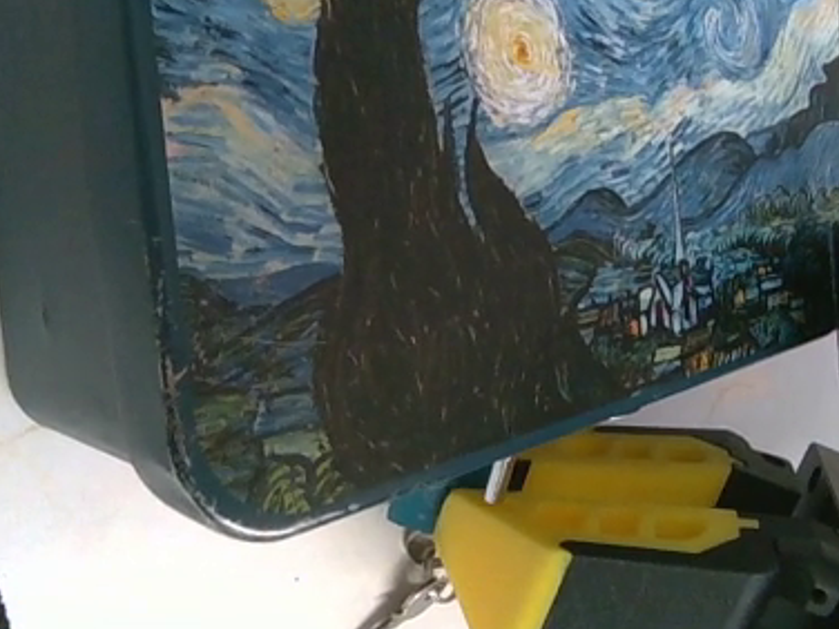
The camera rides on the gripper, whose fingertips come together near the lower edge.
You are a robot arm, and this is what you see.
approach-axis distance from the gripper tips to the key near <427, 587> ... 9.3 centimeters
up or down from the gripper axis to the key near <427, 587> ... down
